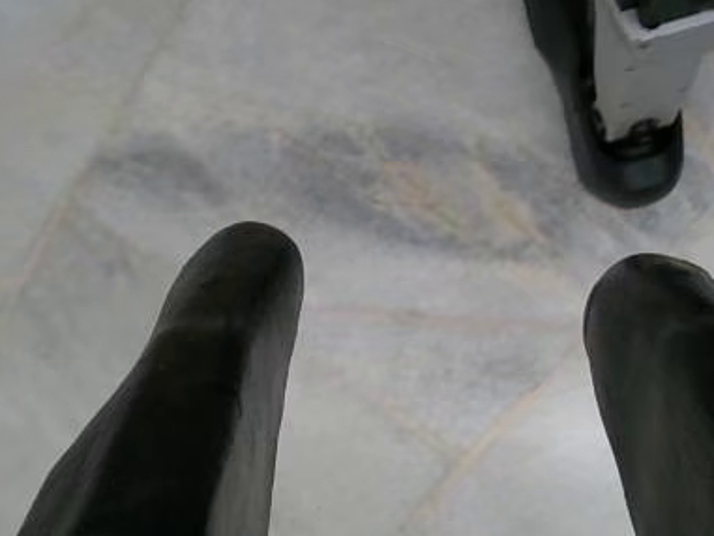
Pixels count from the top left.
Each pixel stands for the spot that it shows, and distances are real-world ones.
### What is the distance between point 701,323 and point 154,47, measured point to point? No need to be exact.
46 cm

### Estimate the camera's range to point 154,139. No need to be exact.
50 cm

### Which object lies further away from the lens, point 283,139 or point 701,323?
point 283,139

### Would you say point 454,482 lies more than 110 cm from where the camera is? Yes or no?
no

### I want to know how far point 102,132 is from the camera. No need to be exact.
50 cm

